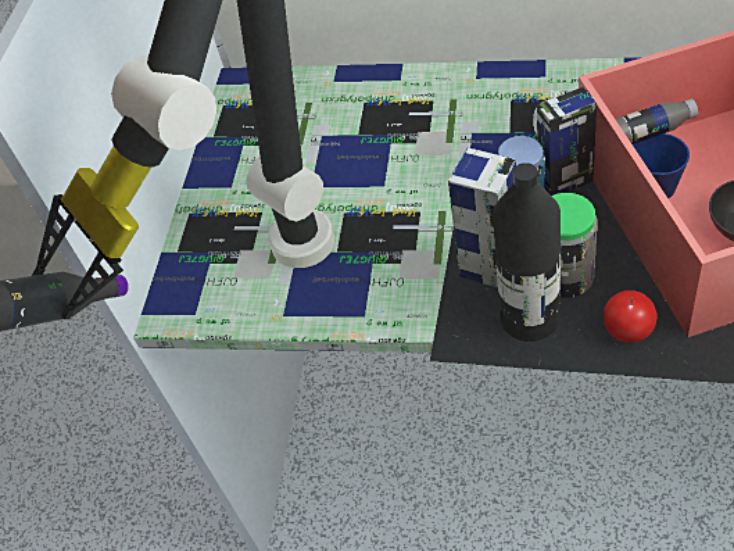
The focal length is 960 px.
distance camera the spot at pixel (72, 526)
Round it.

8 feet

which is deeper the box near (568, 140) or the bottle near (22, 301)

the box

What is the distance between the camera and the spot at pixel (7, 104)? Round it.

4 feet

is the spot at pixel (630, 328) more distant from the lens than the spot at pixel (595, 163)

no

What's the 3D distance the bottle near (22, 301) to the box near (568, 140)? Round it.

3 feet

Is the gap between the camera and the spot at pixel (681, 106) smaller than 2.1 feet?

no

